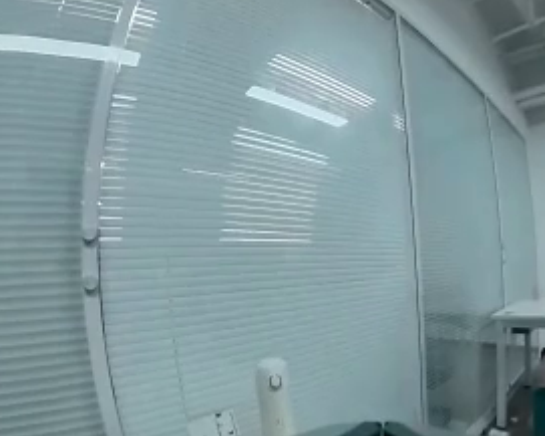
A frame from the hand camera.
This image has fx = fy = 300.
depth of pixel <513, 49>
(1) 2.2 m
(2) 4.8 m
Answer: 1
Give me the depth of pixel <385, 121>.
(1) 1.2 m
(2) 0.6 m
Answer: 1
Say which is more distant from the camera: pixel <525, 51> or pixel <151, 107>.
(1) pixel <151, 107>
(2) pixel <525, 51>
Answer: 2
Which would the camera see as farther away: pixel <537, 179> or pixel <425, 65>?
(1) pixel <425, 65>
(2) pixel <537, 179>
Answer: 2
